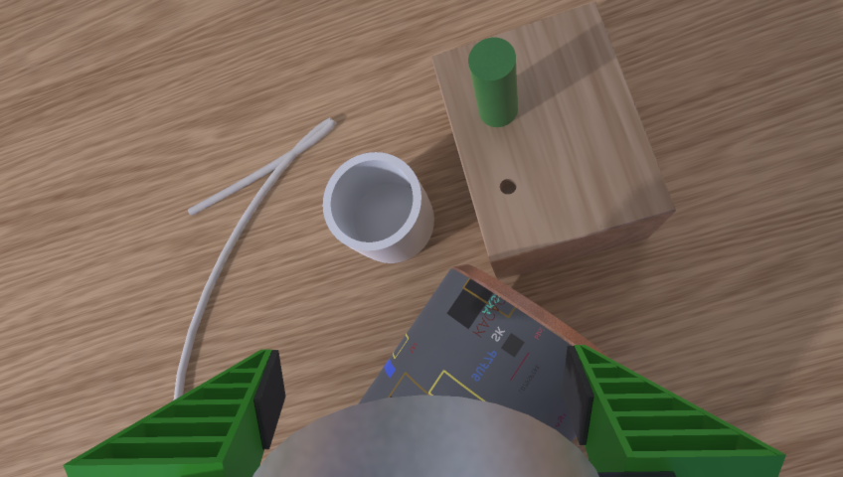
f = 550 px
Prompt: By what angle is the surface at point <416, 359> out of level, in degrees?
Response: 41 degrees

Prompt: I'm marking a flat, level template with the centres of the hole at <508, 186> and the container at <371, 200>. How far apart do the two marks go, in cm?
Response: 6 centimeters

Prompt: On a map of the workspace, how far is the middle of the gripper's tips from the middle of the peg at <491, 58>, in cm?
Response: 10 centimeters

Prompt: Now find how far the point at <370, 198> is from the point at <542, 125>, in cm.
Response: 9 centimeters

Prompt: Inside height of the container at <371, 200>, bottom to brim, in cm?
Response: 3 centimeters

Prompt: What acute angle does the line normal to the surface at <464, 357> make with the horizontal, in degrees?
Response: 74 degrees

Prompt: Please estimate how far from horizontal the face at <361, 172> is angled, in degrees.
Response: 90 degrees

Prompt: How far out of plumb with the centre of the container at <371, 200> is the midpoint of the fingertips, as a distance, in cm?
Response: 8 centimeters

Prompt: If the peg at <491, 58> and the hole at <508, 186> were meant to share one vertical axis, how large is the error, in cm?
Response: 3 centimeters

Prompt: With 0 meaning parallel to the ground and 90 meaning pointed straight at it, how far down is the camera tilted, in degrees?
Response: 74 degrees

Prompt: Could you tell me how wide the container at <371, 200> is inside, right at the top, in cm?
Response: 4 centimeters

